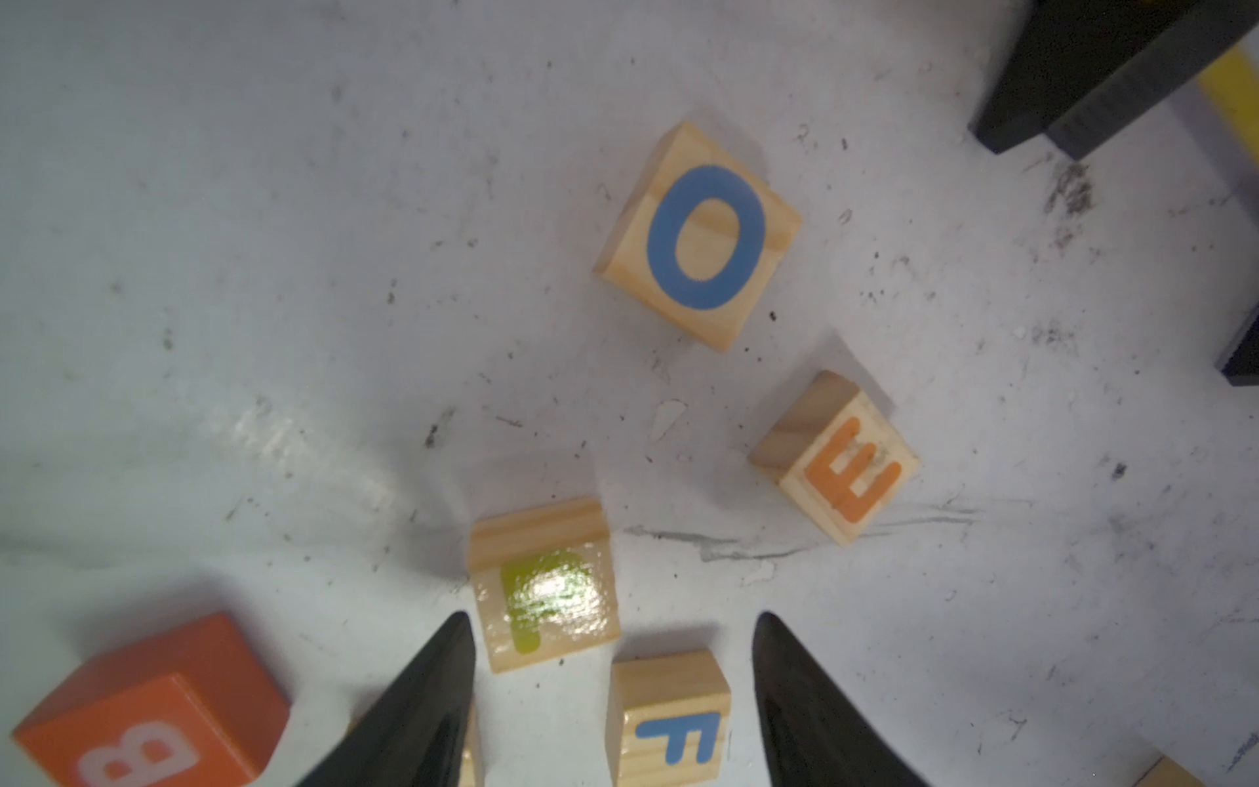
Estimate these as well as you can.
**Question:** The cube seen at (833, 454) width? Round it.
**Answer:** 3 centimeters

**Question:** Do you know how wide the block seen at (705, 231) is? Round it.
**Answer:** 3 centimeters

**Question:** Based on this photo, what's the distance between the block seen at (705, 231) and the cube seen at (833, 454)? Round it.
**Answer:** 6 centimeters

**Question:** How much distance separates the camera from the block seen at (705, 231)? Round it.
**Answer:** 8 centimeters

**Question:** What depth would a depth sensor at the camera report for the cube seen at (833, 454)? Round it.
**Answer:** 10 centimeters

